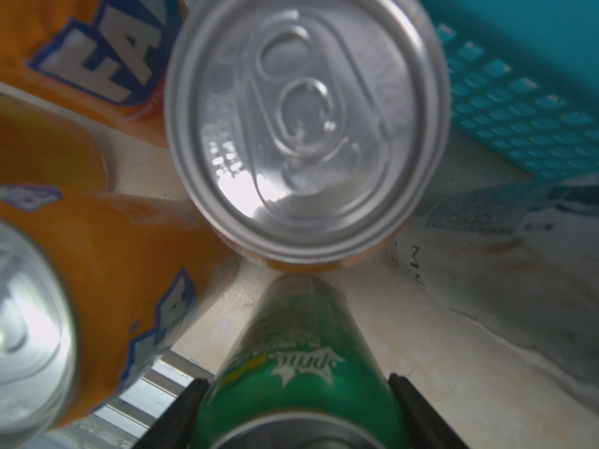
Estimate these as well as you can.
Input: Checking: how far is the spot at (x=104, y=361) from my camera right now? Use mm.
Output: 59 mm
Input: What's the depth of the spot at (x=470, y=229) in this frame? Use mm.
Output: 85 mm
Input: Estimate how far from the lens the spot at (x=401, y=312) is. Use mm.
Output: 164 mm
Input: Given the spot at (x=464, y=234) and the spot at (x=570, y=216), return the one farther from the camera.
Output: the spot at (x=464, y=234)
